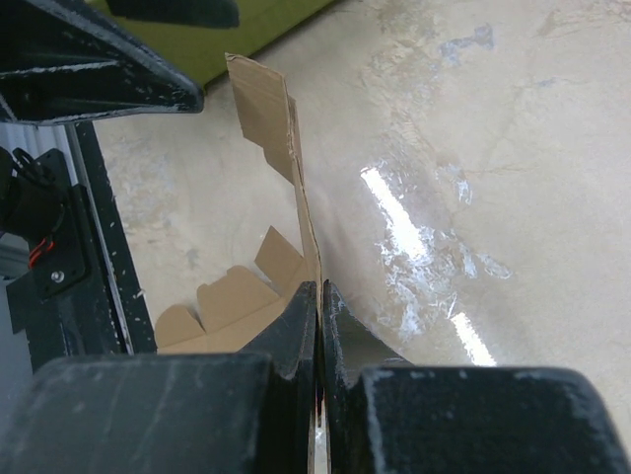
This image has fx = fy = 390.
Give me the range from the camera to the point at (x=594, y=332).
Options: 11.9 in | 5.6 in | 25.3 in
11.9 in

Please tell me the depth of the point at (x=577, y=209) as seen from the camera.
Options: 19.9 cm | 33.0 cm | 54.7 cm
33.0 cm

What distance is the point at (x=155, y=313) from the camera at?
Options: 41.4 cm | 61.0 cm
41.4 cm

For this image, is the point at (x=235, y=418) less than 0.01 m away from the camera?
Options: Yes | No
No

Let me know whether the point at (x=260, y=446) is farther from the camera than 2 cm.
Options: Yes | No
Yes

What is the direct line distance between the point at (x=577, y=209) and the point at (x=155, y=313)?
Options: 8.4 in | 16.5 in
16.5 in

